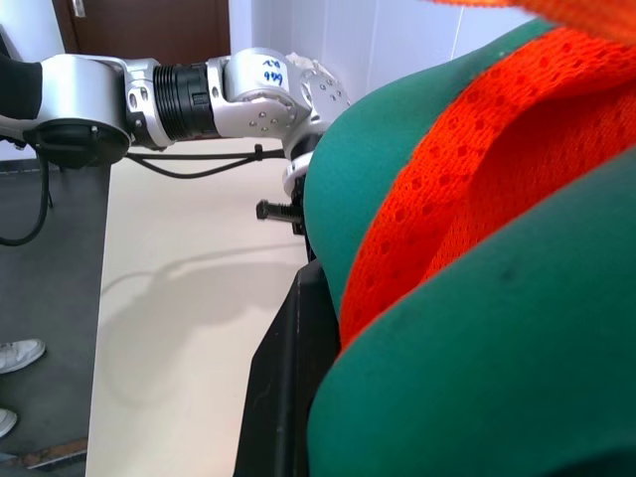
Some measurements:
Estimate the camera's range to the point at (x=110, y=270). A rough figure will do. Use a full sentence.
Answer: Along the camera's viewing axis, the point at (x=110, y=270) is 0.40 m out.
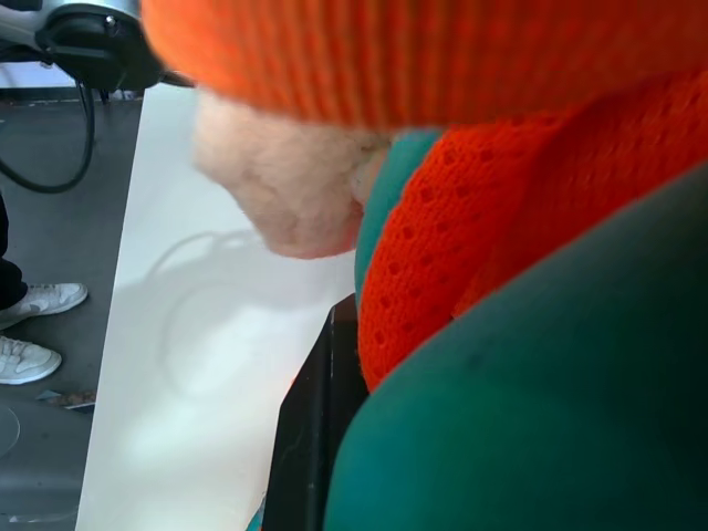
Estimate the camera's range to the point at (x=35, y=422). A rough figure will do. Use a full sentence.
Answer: Along the camera's viewing axis, the point at (x=35, y=422) is 0.38 m out.
